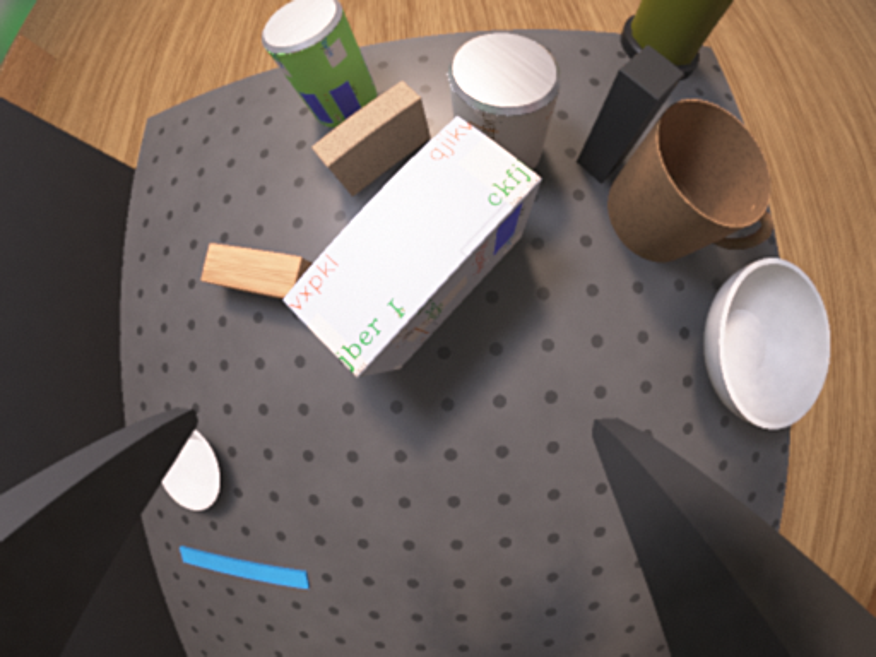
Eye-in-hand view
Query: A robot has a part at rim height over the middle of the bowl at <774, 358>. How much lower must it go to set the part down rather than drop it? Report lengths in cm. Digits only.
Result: 5.7
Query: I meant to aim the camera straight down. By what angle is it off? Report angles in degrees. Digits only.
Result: 7
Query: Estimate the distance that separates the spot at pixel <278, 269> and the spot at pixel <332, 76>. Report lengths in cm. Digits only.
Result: 16.1
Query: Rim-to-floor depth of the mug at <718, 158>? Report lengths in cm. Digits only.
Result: 10.8
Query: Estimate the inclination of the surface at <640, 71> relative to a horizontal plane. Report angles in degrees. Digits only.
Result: 1
